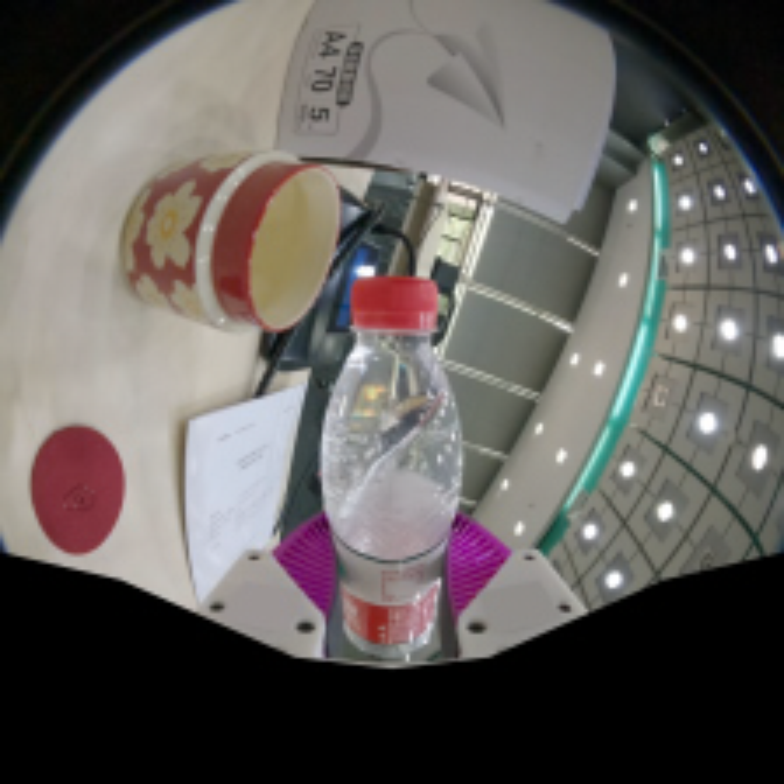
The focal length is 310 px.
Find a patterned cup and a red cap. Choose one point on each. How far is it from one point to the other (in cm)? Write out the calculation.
Patterned cup: pixel (246, 239), depth ≈ 8.4 cm
Red cap: pixel (376, 302), depth ≈ 9.3 cm
Gap in the image plane ≈ 4.9 cm
Depth gap = 9.3 - 8.4 = 0.9 cm
Distance = √(gap in the image plane² + depth gap²) = √(4.9² + 0.9²) = 5.0 cm
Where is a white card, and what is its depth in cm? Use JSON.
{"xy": [239, 456], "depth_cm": 28.3}
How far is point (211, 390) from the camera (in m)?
0.222
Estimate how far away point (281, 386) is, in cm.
35.2
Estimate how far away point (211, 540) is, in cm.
25.9
